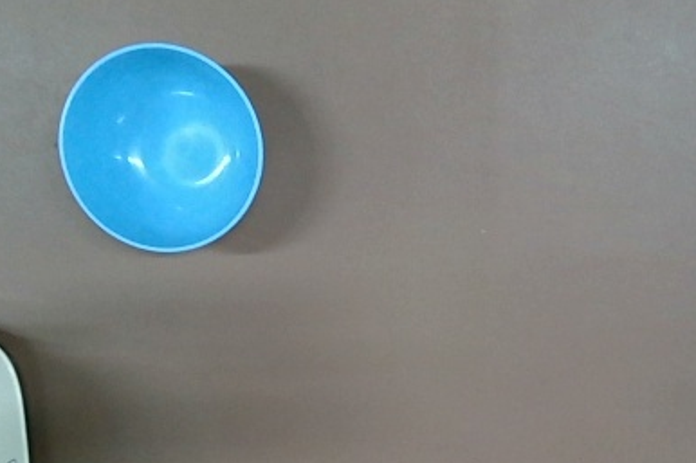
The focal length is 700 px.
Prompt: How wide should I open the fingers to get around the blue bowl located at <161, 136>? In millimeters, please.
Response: 132 millimeters

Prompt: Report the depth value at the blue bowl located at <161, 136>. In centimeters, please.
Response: 50 centimeters

